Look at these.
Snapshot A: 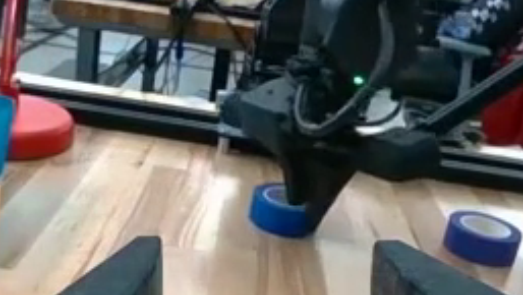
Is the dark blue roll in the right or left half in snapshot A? right
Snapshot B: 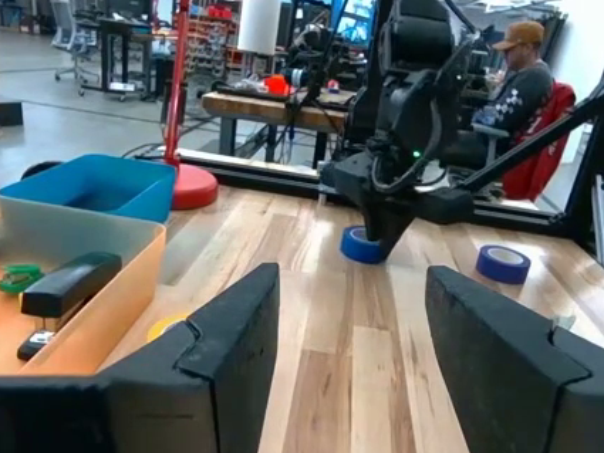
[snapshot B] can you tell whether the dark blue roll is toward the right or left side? right
